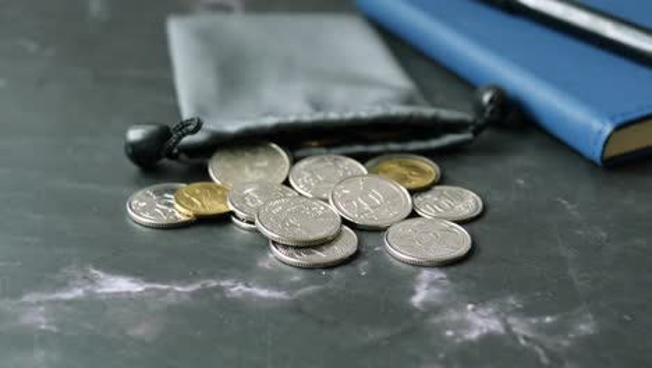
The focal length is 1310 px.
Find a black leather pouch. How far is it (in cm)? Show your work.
Position in the image: (297, 89)
Edge pixels: (174, 81), (495, 106)
Apparent size = √((495 - 174)² + (106 - 81)²) = 322 px
Physical size ≈ 10.2 cm
Distance = focal length × physical size / apparent size = 1310 × 10.2 / 322 = 41.5 cm
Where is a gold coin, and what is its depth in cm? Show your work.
Position in the image: (406, 170)
Edge pixels: (367, 163), (440, 176)
Apparent size = √((440 - 367)² + (176 - 163)²) = 74 px
Physical size ≈ 2.2 cm
Distance = focal length × physical size / apparent size = 1310 × 2.2 / 74 = 38.9 cm
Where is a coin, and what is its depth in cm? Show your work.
Position in the image: (319, 251)
Edge pixels: (276, 258), (357, 246)
Apparent size = √((357 - 276)² + (258 - 246)²) = 82 px
Physical size ≈ 2.1 cm
Distance = focal length × physical size / apparent size = 1310 × 2.1 / 82 = 33.5 cm
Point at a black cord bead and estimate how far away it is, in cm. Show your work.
Position in the image: (146, 142)
Edge pixels: (130, 158), (166, 126)
Apparent size = √((166 - 130)² + (158 - 126)²) = 48 px
Physical size ≈ 1.4 cm
Distance = focal length × physical size / apparent size = 1310 × 1.4 / 48 = 38.2 cm
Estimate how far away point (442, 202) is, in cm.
36.8
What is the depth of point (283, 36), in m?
0.458
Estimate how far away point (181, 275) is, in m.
0.336
